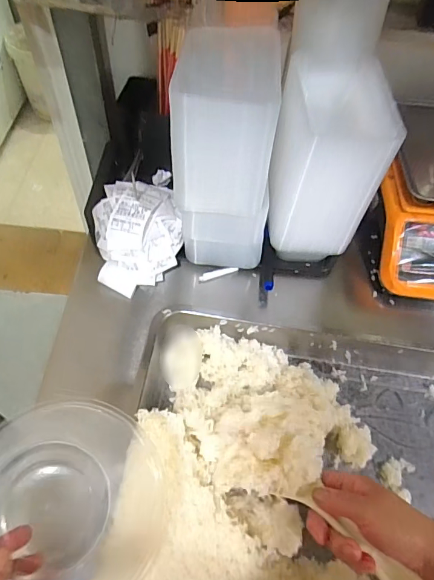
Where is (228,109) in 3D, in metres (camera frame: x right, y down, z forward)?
(0.012, -0.188, 0.441)

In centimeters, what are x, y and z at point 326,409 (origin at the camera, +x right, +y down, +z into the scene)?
(13.2, 14.4, 51.0)

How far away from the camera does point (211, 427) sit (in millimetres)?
481

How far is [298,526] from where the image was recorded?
416 millimetres

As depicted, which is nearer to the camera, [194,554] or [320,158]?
[194,554]

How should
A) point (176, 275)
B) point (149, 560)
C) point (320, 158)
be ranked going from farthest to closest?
point (176, 275)
point (320, 158)
point (149, 560)

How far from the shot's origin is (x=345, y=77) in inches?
22.32

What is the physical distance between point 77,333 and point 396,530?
0.45 m

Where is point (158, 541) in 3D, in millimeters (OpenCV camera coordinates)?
(-58, 248, 417)

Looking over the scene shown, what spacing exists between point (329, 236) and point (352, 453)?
0.30 metres

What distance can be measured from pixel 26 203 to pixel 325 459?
6.734ft

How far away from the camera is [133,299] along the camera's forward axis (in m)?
0.63

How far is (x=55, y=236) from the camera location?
2.01 meters

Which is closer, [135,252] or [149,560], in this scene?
[149,560]

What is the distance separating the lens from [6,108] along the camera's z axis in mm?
2296

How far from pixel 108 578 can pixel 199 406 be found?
0.19 metres

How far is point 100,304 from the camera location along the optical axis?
0.62m

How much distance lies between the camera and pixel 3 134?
2.27 metres

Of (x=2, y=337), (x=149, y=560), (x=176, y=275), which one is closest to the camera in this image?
(x=149, y=560)

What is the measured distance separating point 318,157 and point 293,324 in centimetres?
38.4

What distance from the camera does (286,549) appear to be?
1.338 ft

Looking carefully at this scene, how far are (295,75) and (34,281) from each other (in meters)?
1.67

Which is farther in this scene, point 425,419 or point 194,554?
point 425,419
